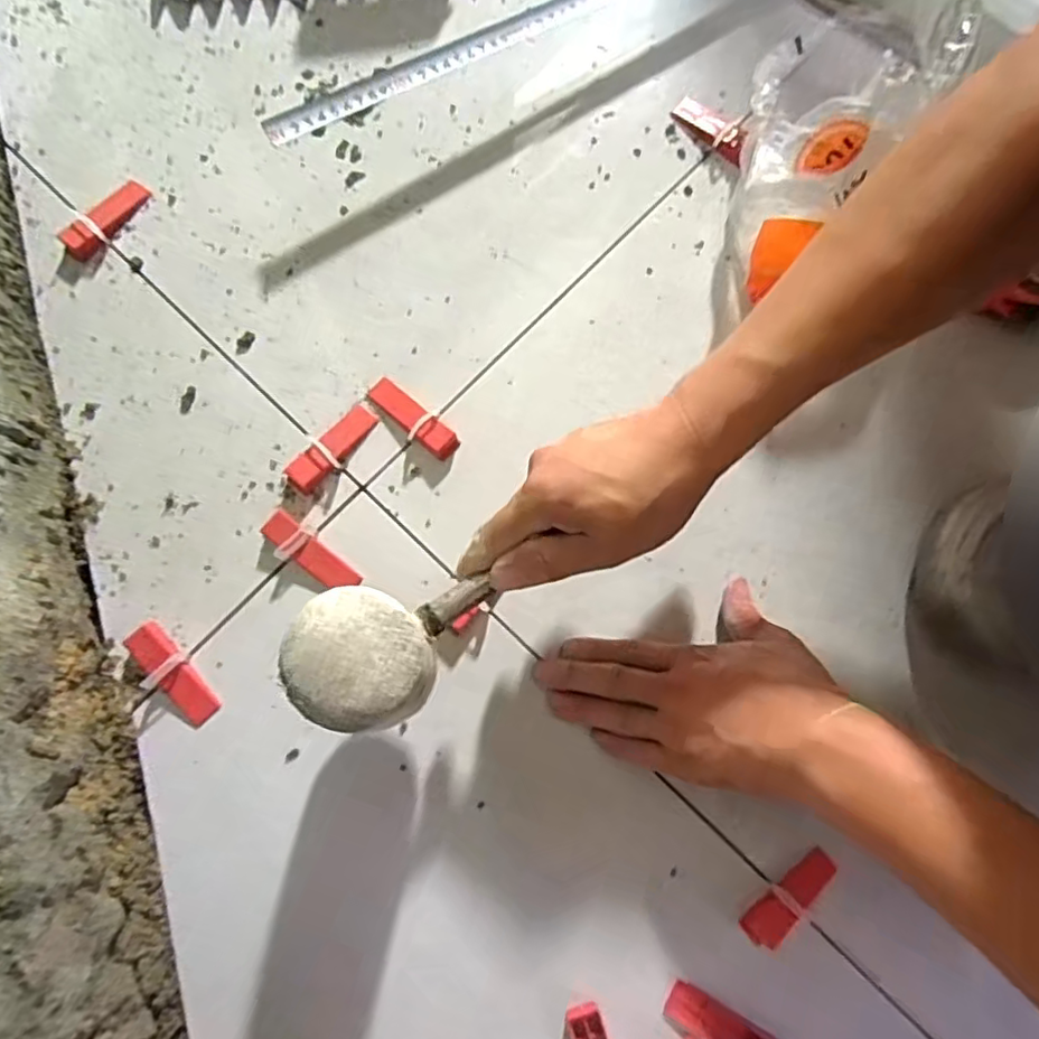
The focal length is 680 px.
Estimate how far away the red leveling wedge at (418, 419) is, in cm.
47.8
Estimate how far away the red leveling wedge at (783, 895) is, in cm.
41.9
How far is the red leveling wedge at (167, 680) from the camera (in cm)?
44.0
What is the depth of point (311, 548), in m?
0.450
